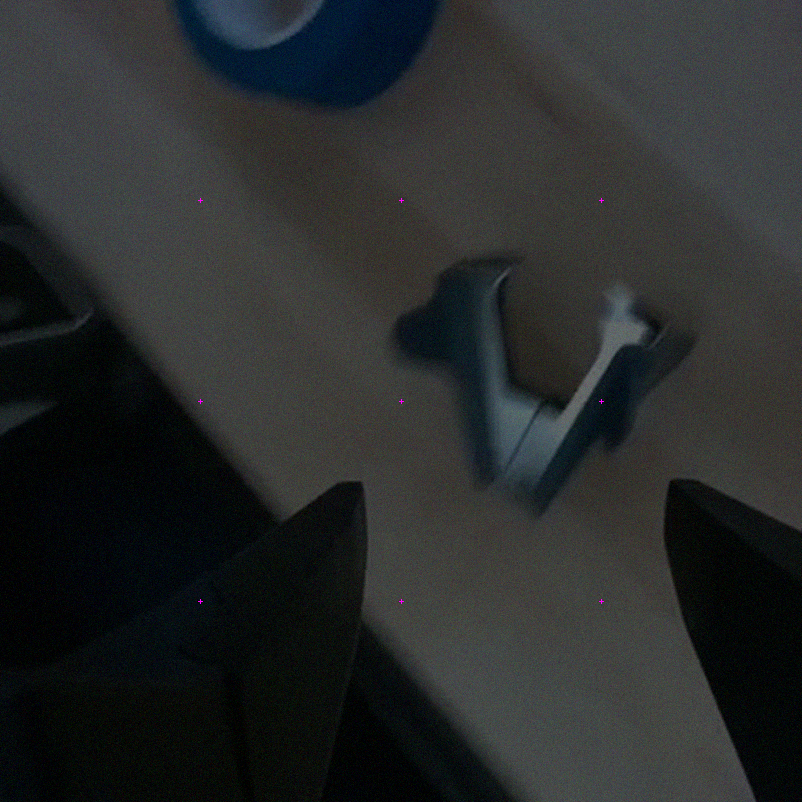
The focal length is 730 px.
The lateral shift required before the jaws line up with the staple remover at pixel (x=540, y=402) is 0.2 inches right.
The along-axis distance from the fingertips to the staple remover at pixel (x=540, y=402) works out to 1.6 inches.
